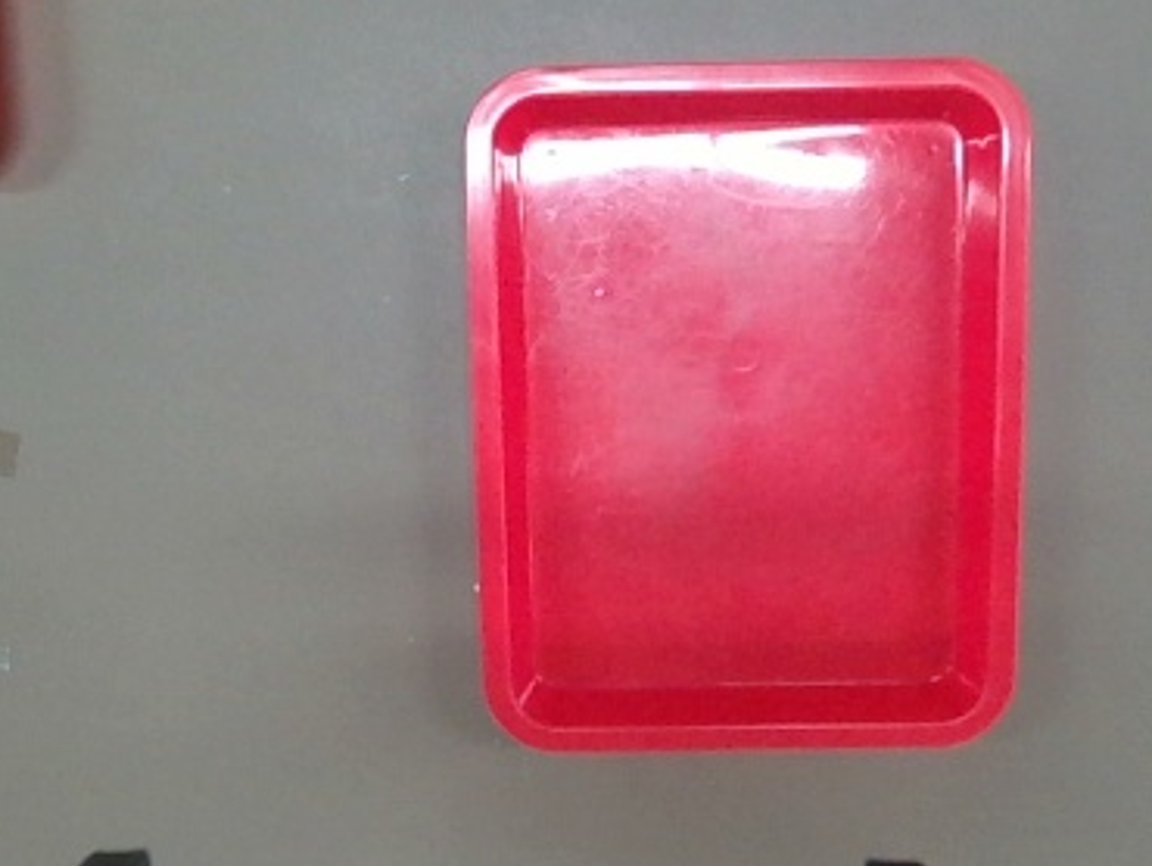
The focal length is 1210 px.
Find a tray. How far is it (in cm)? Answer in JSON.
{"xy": [748, 272], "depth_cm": 59.6}
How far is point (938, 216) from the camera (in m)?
0.590
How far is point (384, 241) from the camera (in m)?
0.601
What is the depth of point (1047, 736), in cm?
62.7
